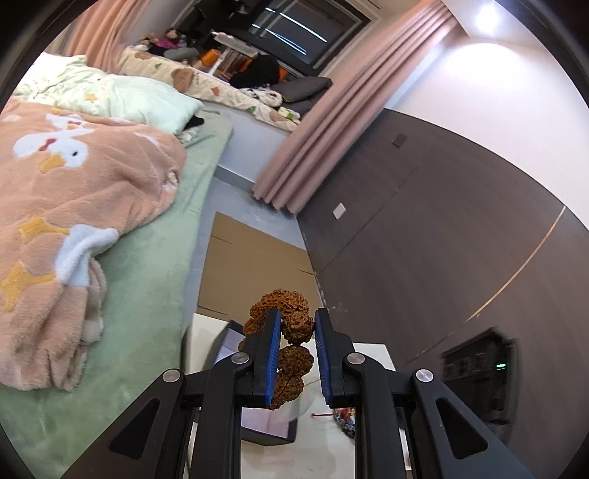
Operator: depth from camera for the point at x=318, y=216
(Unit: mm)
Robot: 1626
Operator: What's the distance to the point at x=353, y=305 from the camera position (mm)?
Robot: 1084
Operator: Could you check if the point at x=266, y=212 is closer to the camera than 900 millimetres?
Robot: no
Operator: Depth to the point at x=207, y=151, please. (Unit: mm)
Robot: 699
